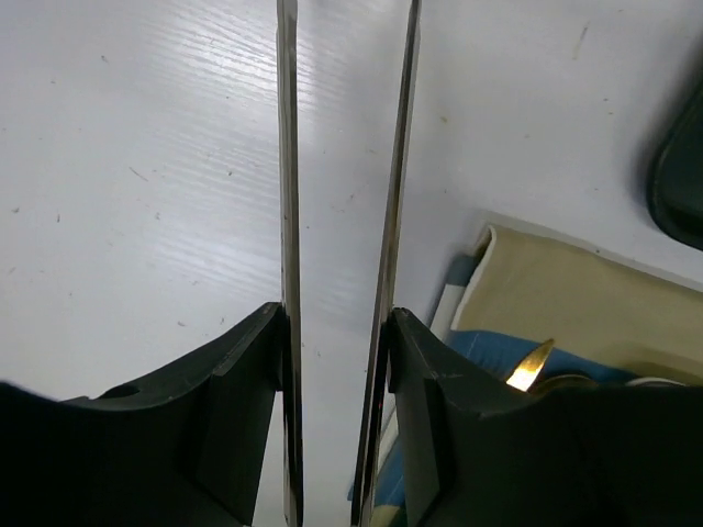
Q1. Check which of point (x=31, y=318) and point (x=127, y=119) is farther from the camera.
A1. Point (x=31, y=318) is the more distant one.

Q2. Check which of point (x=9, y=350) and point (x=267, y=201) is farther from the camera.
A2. Point (x=9, y=350) is the more distant one.

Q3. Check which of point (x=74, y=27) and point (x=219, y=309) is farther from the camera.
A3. Point (x=219, y=309) is the more distant one.

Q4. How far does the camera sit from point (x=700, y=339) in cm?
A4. It's 25.2 centimetres away.

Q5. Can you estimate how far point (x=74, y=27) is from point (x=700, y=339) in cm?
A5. I'd say 37.7 centimetres.

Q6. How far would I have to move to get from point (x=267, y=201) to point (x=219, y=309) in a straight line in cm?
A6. Close to 7.4 centimetres.

